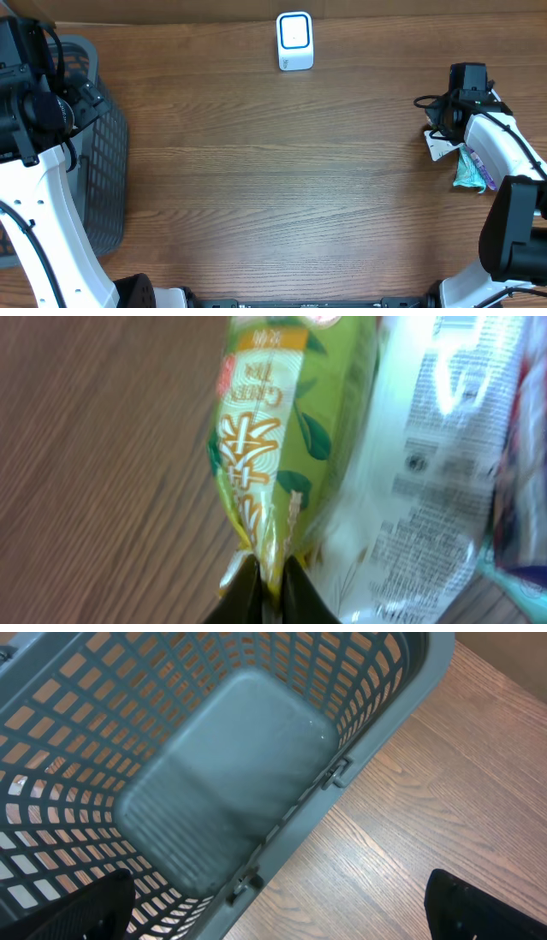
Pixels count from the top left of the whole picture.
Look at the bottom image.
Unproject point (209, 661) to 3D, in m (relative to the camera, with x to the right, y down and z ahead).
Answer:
(-0.099, -0.190, 0.418)

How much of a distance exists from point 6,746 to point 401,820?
20.35 inches

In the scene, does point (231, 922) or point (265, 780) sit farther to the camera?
point (265, 780)

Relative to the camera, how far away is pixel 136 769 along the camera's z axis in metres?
0.454

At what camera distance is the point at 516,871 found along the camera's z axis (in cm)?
43.0

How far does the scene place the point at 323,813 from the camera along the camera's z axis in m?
0.195

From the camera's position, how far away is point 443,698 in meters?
0.488

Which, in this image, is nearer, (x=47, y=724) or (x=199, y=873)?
(x=47, y=724)

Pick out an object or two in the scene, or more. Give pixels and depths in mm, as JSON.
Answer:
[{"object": "grey basket", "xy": [221, 778], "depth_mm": 466}]

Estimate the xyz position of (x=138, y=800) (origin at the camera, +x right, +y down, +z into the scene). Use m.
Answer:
(-0.230, 0.022, 0.466)

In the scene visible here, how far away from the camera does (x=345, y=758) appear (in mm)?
195

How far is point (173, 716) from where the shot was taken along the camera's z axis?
44.1 cm

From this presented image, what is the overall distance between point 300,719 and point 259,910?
0.323 metres

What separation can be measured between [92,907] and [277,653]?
15.98 inches

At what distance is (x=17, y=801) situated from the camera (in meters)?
0.301

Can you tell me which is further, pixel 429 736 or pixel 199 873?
pixel 429 736

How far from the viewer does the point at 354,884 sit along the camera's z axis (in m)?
0.443

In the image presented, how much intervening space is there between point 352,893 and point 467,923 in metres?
0.397
